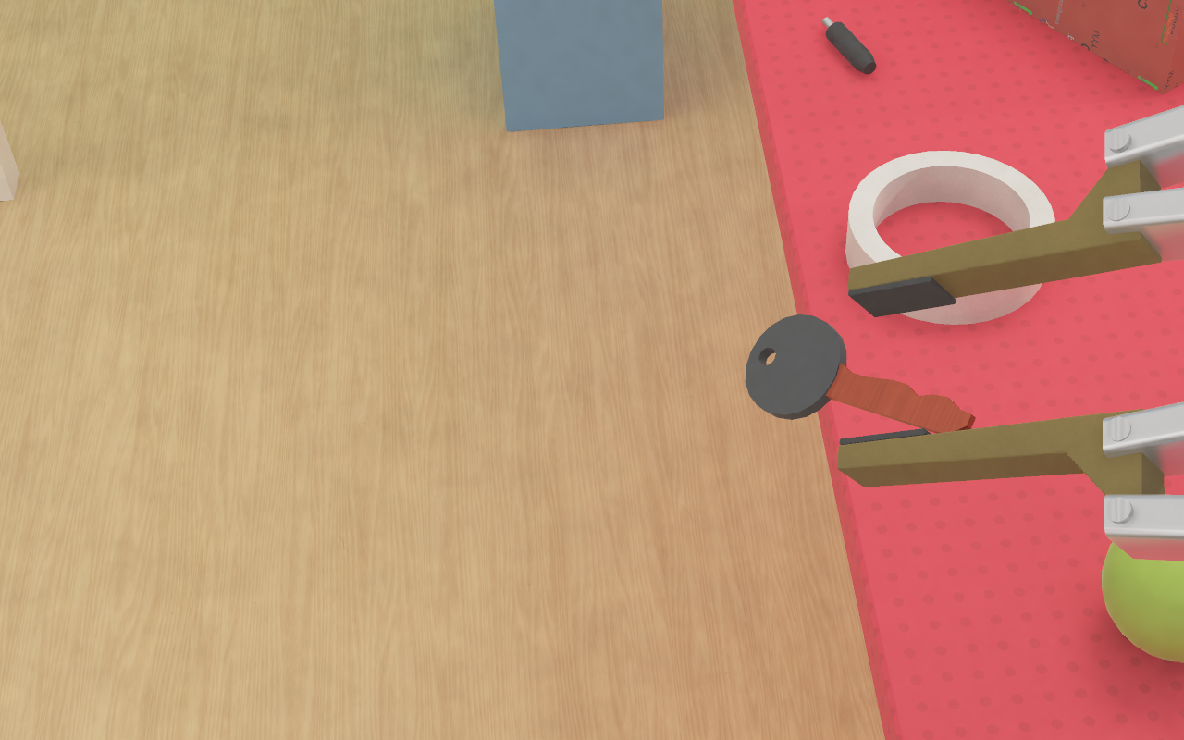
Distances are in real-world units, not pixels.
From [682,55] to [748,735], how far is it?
1.06m

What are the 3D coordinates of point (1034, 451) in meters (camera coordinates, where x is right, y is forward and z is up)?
(0.081, 0.331, -0.015)

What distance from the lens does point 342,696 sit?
1778mm

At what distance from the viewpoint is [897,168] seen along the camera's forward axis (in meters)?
0.91

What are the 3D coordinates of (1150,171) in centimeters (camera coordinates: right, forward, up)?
(10.7, 34.5, 3.8)

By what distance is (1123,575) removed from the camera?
2.322 ft

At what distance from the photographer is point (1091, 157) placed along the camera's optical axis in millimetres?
941

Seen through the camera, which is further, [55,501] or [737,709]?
[55,501]

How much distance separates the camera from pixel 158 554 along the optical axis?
1.91 m

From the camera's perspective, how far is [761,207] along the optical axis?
2.24 metres

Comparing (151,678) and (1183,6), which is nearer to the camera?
(1183,6)

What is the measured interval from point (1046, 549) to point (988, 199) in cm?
21.4

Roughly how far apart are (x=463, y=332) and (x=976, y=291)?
5.785 ft

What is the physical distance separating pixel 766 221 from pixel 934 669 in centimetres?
151.9

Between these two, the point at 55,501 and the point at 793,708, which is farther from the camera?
the point at 55,501

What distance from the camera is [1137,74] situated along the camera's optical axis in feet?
3.21

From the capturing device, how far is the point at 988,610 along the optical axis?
75.1 centimetres
